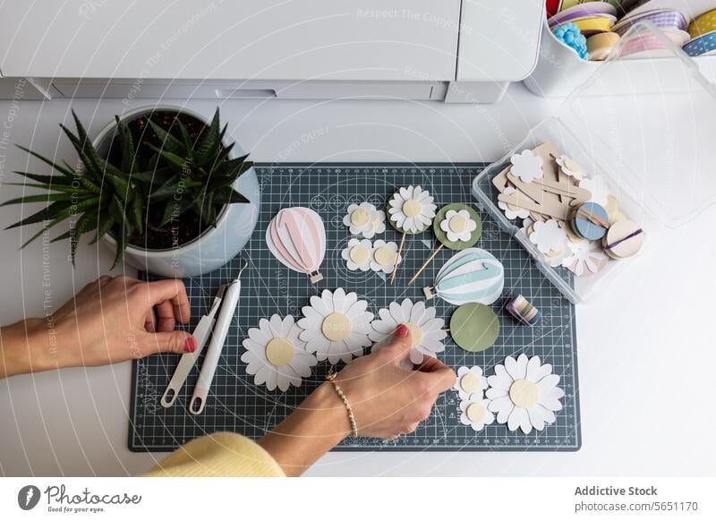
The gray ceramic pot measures 16 cm across.
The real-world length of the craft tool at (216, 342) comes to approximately 15 cm.
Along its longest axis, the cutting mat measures 42 cm.
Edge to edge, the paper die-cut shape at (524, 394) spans 7 cm.
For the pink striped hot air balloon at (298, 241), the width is 6 cm.
